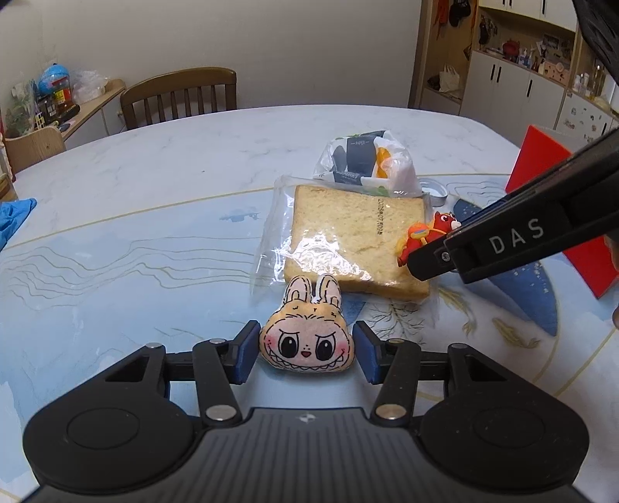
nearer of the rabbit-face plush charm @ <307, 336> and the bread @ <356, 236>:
the rabbit-face plush charm
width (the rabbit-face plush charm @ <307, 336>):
4.2 cm
